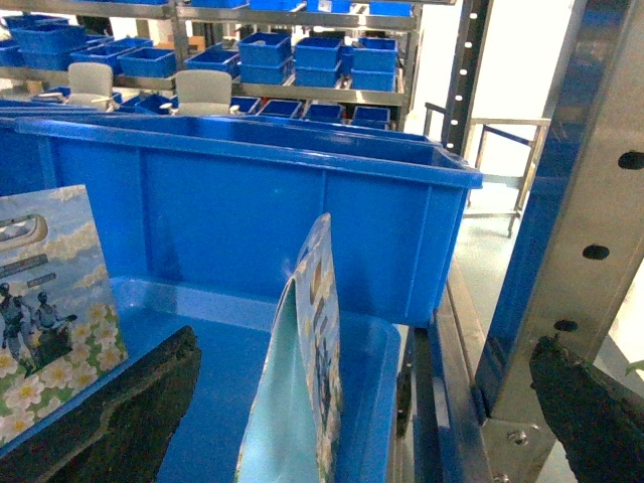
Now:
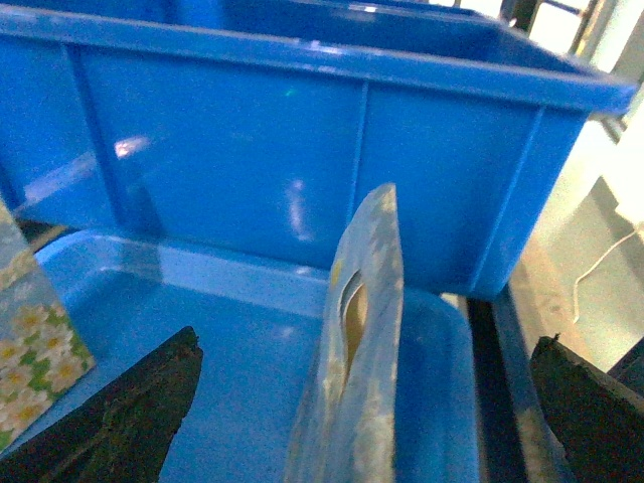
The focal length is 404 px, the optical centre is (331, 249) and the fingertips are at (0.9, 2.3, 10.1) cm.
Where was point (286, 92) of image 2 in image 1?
[274, 178]
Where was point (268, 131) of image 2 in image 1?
[261, 204]
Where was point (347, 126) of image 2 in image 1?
[314, 199]
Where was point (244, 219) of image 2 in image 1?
[242, 266]
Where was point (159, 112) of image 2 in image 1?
[190, 192]
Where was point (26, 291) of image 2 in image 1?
[98, 292]
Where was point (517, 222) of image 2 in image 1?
[430, 265]
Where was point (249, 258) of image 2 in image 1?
[242, 294]
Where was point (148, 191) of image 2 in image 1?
[174, 248]
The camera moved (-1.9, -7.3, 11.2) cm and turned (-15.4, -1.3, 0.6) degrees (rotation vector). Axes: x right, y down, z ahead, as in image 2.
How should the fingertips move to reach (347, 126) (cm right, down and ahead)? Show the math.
Same point in image 1: (314, 199)
Lens distortion: small
Without the rotation = (314, 199) rotated by (15.4, 1.3, -0.6) degrees = (321, 82)
Disparity in y = 82 − 126 = -44 px
Pixels from centre = 82 − 249 = -167 px
Depth = (focal length × move down − pixels from centre × move ahead) ÷ disparity = (404 × (-7.3) − (-167) × 11.2) ÷ (-44) = (-2949.2 − (-1870.4)) ÷ (-44) = -1078.8 ÷ (-44) = 24.5 cm
Right of the camera = (x − centre x) × depth ÷ focal length = (347 − 331) × 24.5 ÷ 404 = 1.0 cm
Down from the camera = (y − centre y) × depth ÷ focal length = (126 − 249) × 24.5 ÷ 404 = -7.5 cm
From the fingertips = (right, down, depth) − fingertips = (1.0, -7.5, 24.5) − (0.9, 2.3, 10.1) = (0.1, -9.8, 14.4) cm
Between the fingers? no
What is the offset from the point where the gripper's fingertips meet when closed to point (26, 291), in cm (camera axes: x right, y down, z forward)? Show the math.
Same point in image 1: (98, 292)
Lens distortion: small
Without the rotation = (98, 292) rotated by (15.4, 1.3, -0.6) degrees = (108, 185)
Disparity in y = 185 − 291 = -106 px
Pixels from centre = 185 − 249 = -64 px
Depth = (focal length × move down − pixels from centre × move ahead) ÷ disparity = (404 × (-7.3) − (-64) × 11.2) ÷ (-106) = (-2949.2 − (-716.8)) ÷ (-106) = -2232.4 ÷ (-106) = 21.1 cm
Right of the camera = (x − centre x) × depth ÷ focal length = (26 − 331) × 21.1 ÷ 404 = -15.9 cm
Down from the camera = (y − centre y) × depth ÷ focal length = (291 − 249) × 21.1 ÷ 404 = 2.2 cm
From the fingertips = (right, down, depth) − fingertips = (-15.9, 2.2, 21.1) − (0.9, 2.3, 10.1) = (-16.8, -0.1, 11.0) cm
Between the fingers? no
